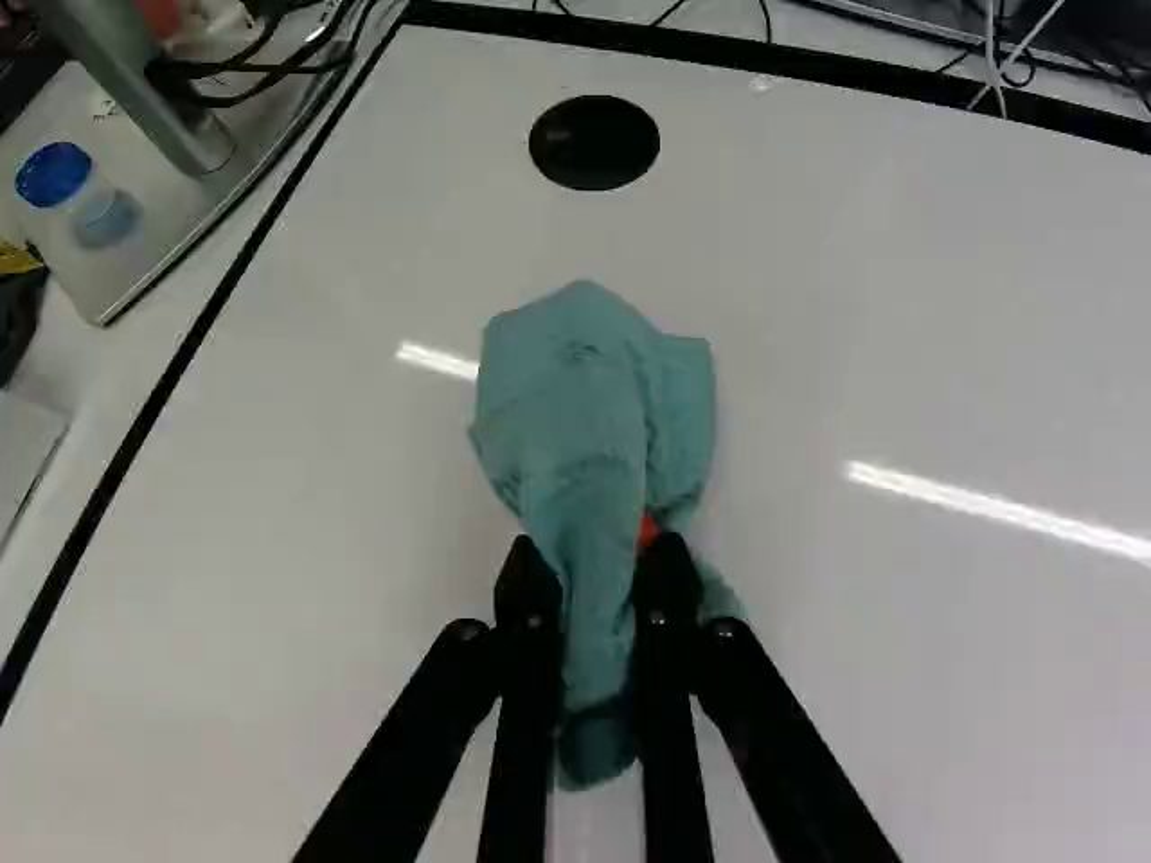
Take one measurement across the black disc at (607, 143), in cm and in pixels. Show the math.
True span ≈ 8.5 cm
Endpoints: (529, 143), (659, 143)
Apparent span = 659 − 529 = 130 px
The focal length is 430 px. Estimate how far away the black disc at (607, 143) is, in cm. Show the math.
Depth = focal length × true span / apparent span = 430 × 8.5 / 130 = 28.1 cm
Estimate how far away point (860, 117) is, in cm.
28.1
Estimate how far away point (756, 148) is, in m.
0.275
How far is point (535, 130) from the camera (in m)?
0.284
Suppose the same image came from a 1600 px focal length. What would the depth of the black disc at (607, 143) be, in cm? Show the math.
Depth = focal length × true span / apparent span = 1600 × 8.5 / 130 = 104.6 cm
